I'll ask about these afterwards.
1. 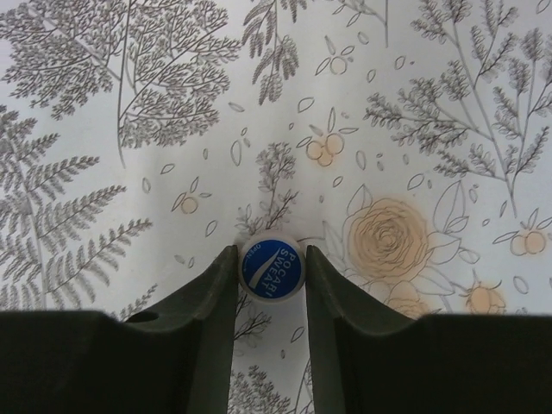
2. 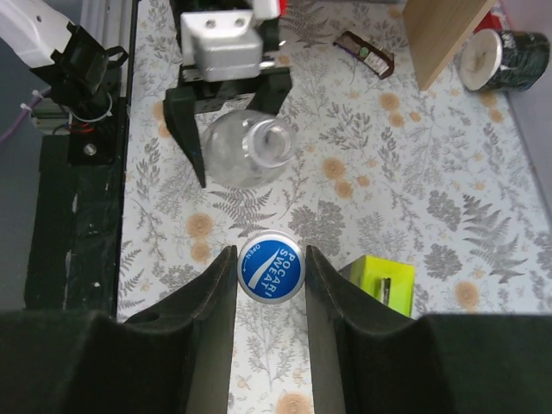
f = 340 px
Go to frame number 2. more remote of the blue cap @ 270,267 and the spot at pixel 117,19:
the spot at pixel 117,19
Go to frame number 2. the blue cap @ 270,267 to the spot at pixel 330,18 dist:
69 centimeters
